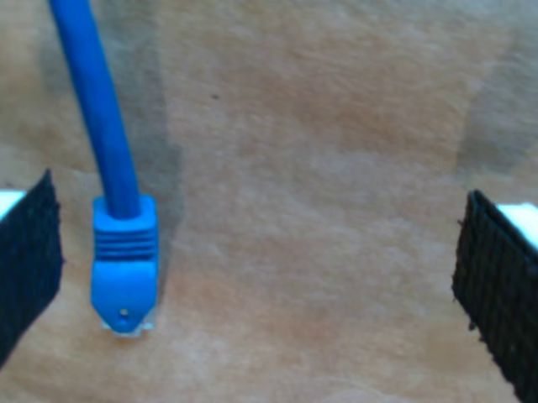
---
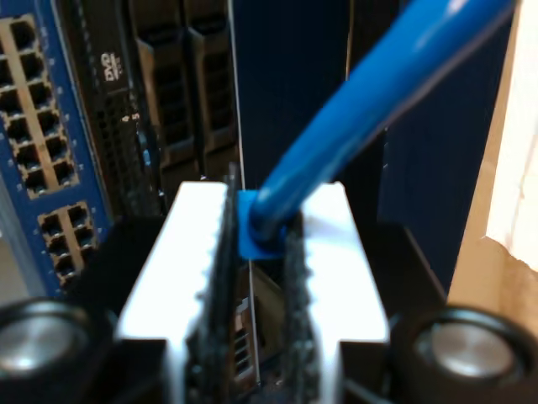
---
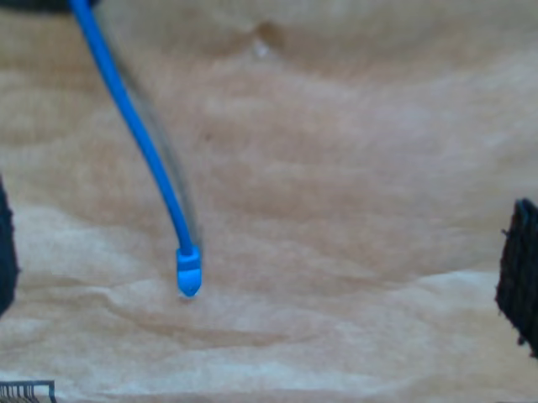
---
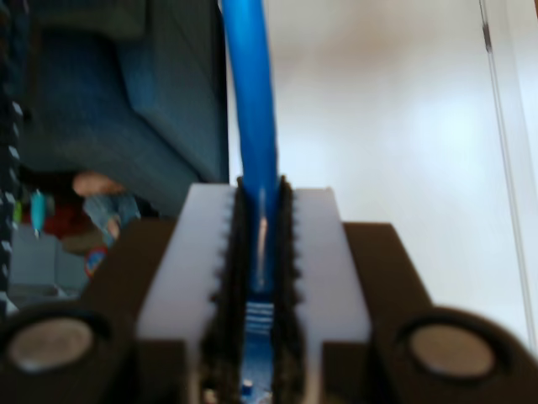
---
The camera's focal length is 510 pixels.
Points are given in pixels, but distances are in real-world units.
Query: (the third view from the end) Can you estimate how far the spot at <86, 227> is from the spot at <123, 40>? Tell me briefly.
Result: Around 11.2 cm.
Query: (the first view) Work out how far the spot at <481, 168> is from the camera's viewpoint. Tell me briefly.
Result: Somewhere near 10.2 cm.
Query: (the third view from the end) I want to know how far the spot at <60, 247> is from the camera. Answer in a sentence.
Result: The spot at <60, 247> sits about 29.3 cm away.
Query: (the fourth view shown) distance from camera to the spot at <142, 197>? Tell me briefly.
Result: 153.6 cm, roughly.
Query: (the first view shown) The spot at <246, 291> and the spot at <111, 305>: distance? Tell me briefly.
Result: ~3.3 cm
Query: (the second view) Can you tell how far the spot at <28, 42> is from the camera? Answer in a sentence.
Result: It's about 23.1 cm away.
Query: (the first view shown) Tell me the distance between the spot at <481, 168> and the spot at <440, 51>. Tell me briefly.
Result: Around 2.5 cm.
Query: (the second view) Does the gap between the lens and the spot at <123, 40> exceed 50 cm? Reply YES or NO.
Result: NO.
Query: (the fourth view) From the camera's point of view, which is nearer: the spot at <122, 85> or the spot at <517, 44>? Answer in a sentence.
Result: That's the spot at <122, 85>.
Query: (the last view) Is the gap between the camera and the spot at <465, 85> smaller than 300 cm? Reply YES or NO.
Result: YES.
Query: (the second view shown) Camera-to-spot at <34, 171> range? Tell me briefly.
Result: 26.5 cm from the camera.
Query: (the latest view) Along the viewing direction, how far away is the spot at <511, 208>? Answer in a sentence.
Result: It's roughly 163.5 cm from the lens.
